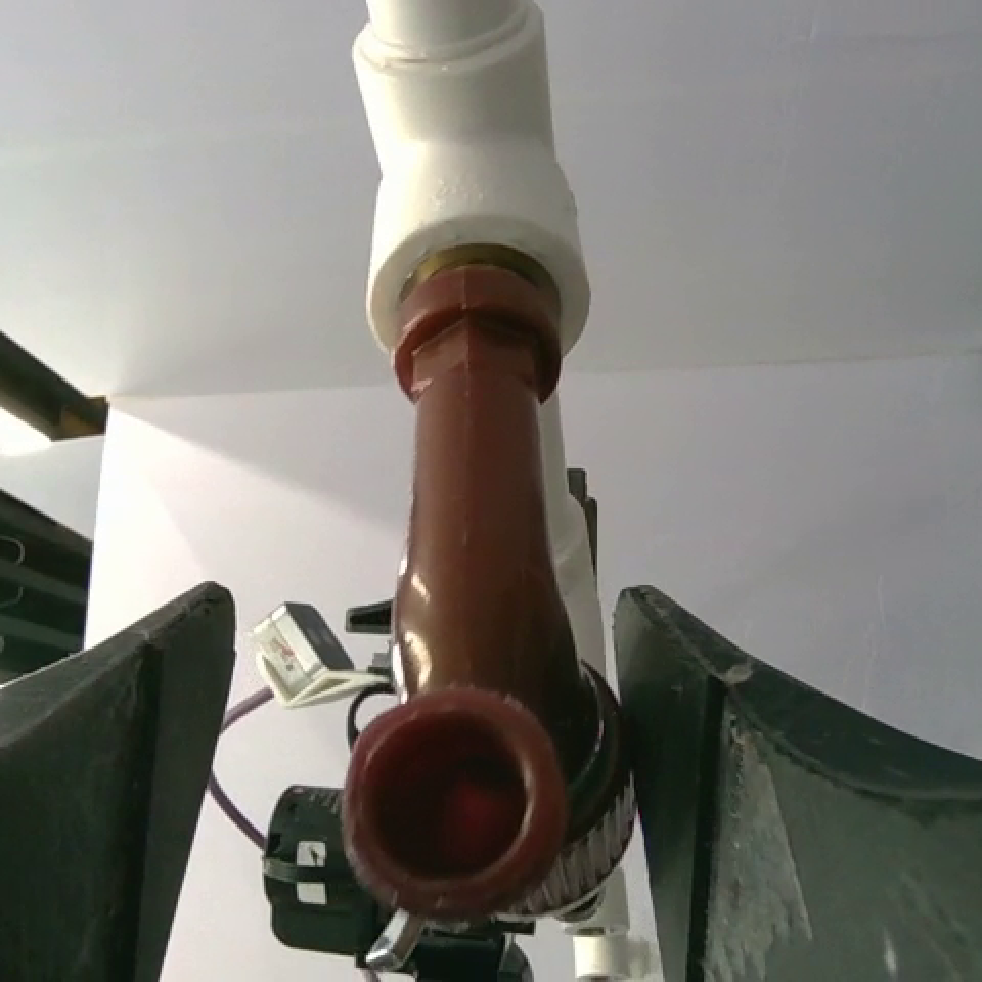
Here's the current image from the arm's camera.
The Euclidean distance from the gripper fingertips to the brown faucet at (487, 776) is 6.5 cm.
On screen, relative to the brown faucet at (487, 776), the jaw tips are higher.
